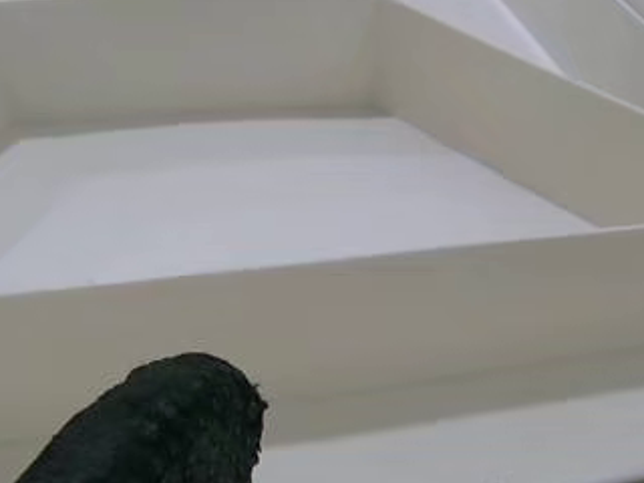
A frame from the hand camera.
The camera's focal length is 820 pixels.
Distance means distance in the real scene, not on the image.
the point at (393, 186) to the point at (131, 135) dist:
8.0 centimeters
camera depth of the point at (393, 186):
23.9 centimeters
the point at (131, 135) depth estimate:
25.6 centimeters
